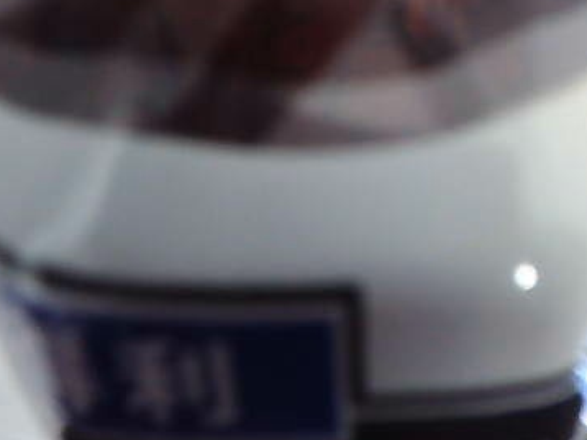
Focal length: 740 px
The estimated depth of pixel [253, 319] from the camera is 24.9 cm.
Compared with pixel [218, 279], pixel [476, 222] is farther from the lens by 6.9 cm.
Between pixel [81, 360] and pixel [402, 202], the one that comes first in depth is pixel [81, 360].
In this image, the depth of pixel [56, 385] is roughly 24.8 cm.
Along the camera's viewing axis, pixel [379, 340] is 26.4 cm out.
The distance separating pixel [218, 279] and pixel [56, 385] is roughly 6.2 cm.
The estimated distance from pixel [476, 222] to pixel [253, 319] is 13.3 cm.
